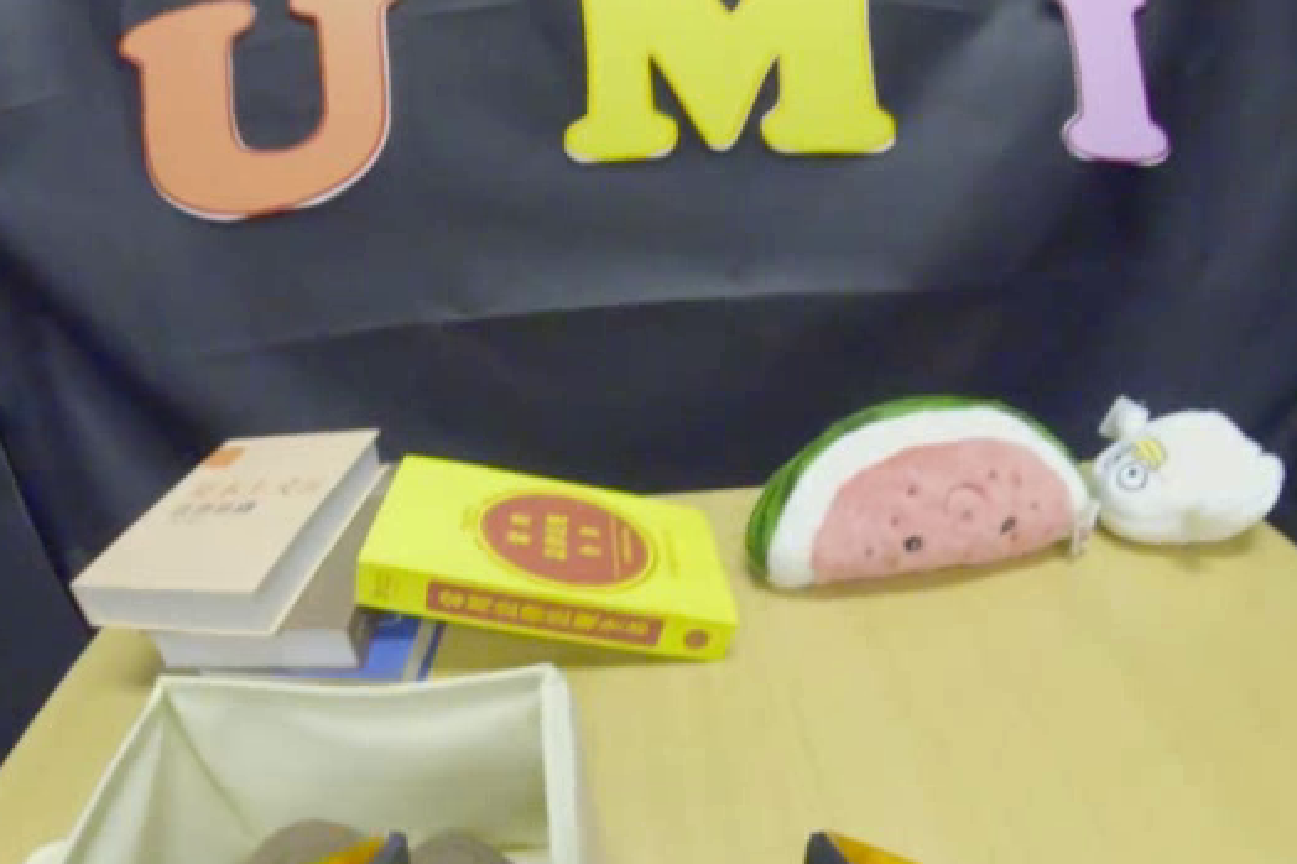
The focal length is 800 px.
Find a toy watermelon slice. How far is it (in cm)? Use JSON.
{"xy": [931, 486], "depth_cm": 58.7}
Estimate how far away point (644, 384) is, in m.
0.85
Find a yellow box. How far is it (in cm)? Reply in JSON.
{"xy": [501, 548], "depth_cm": 55.1}
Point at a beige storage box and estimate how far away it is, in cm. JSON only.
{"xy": [424, 758], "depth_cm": 31.4}
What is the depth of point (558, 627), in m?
0.53
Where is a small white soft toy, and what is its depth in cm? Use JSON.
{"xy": [1184, 481], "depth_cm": 59.8}
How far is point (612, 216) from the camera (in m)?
0.78
